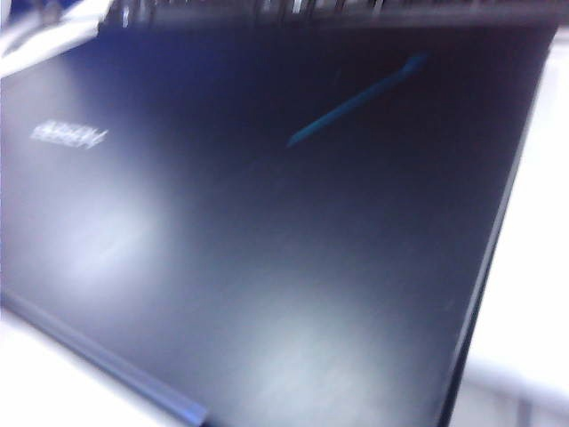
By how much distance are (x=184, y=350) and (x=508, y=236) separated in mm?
124

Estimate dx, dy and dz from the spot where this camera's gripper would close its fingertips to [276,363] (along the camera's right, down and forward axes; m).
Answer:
(0.005, 0.009, 0.028)

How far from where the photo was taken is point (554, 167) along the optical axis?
0.569ft

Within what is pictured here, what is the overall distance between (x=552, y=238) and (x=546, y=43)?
0.384 feet

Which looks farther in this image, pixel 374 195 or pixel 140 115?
pixel 140 115

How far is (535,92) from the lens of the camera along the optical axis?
17.9cm

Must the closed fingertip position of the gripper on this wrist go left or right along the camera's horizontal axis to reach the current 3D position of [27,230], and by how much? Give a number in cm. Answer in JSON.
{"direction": "left", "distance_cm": 11.8}

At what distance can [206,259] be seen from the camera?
0.509 ft

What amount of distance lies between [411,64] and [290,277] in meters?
0.14

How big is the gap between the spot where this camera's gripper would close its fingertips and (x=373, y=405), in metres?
0.04

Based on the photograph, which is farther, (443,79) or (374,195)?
(443,79)

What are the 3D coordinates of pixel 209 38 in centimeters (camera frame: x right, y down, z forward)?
(-6.1, -13.3, 31.1)

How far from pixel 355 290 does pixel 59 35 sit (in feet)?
1.72

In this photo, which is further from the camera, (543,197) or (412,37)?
(412,37)

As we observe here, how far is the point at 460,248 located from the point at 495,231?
0.051 feet

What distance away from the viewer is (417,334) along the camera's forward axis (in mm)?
120

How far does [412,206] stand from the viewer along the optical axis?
0.15m

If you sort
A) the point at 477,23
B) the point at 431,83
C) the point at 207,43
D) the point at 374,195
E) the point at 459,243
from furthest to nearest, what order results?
the point at 207,43 → the point at 477,23 → the point at 431,83 → the point at 374,195 → the point at 459,243

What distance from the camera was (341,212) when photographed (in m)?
0.16

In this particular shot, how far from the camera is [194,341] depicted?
0.13m

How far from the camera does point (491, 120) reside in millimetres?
172

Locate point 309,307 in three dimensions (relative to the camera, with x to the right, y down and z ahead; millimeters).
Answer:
(7, 31, 133)

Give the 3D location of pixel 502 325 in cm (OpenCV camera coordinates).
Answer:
(7.1, 3.8, 13.5)

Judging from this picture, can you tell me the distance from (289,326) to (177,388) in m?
0.04

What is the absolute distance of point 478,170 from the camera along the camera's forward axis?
15.5cm

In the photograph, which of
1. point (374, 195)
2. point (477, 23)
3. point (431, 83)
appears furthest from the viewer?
point (477, 23)
